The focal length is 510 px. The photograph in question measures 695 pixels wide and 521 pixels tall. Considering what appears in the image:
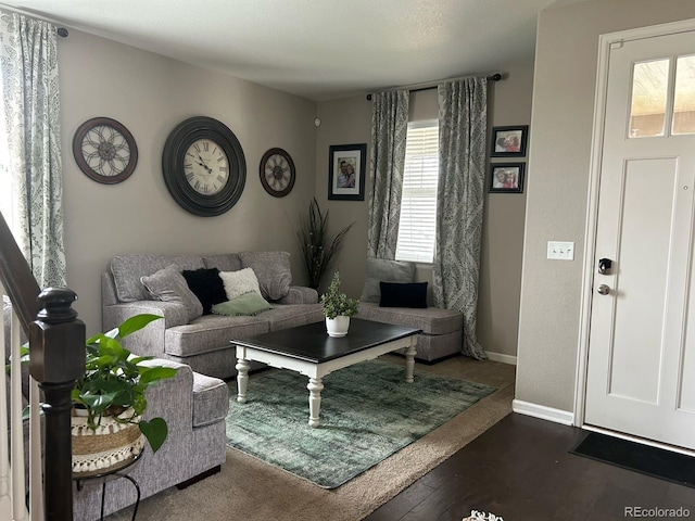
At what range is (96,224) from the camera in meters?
4.12

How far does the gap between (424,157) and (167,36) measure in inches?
104

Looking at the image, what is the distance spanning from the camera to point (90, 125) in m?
4.02

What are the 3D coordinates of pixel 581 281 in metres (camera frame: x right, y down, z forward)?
(1.49, 0.13, 3.23)

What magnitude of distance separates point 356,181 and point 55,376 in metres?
4.96

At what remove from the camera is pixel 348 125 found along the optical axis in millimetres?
5887

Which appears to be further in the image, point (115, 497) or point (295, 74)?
point (295, 74)

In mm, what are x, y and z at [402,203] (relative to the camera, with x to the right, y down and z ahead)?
(587, -611, 5457)

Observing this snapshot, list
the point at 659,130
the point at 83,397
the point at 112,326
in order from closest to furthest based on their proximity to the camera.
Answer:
the point at 83,397 → the point at 659,130 → the point at 112,326

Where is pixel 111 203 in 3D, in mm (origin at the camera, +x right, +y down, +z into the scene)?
(-1959, -473, 4227)

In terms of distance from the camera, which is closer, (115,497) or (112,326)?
(115,497)

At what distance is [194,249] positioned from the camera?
491cm

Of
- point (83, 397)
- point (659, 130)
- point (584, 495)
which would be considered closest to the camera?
point (83, 397)

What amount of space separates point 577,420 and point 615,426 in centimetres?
22

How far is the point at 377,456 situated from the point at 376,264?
9.23 ft

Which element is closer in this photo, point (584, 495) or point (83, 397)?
point (83, 397)

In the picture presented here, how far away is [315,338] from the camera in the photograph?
3.59 metres

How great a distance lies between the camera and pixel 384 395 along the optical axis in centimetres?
374

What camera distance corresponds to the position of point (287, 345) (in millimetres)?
3348

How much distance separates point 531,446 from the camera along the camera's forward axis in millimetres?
2969

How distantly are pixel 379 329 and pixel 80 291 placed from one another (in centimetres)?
239

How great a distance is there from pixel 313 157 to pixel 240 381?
3.43 metres

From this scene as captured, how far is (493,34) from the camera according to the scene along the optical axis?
3771 mm
